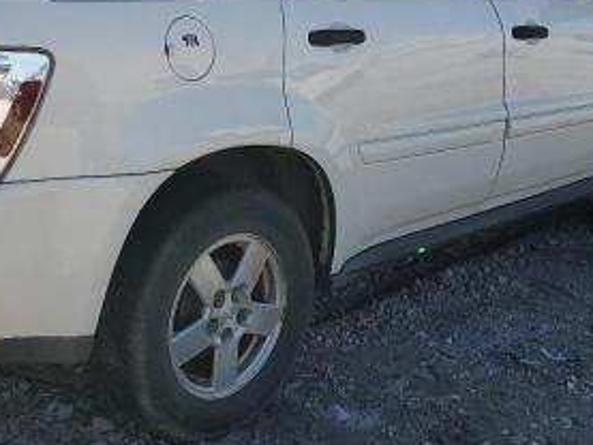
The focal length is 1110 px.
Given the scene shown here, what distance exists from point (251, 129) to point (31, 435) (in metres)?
1.15

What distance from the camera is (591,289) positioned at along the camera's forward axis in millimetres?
4930

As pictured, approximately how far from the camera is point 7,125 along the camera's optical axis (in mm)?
2612

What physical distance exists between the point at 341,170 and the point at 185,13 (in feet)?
2.67

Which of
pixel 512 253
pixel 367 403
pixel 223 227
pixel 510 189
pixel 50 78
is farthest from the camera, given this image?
pixel 512 253

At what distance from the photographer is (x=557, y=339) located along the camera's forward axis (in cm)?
438

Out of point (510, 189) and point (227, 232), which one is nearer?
point (227, 232)

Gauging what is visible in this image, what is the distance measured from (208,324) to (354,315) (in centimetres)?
121

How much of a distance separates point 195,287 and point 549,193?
2063mm

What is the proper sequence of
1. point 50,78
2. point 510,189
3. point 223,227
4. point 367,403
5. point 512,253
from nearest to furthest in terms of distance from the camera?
1. point 50,78
2. point 223,227
3. point 367,403
4. point 510,189
5. point 512,253

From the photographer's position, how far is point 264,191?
3.30 m

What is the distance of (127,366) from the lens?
3.05 metres

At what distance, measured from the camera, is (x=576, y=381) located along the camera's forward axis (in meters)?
4.03

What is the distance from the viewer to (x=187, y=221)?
304 centimetres

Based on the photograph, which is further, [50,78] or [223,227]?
[223,227]

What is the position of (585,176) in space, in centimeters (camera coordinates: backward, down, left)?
(-501, -21, -125)

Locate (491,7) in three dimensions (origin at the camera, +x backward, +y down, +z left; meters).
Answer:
(-4.09, -0.79, -0.71)

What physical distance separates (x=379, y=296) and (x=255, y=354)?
121cm

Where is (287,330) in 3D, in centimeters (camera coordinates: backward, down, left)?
(-351, 33, 3)

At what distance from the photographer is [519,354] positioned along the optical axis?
4215 mm

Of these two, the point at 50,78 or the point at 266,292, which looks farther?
the point at 266,292

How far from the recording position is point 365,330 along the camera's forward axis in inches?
169

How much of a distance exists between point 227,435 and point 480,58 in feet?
5.28
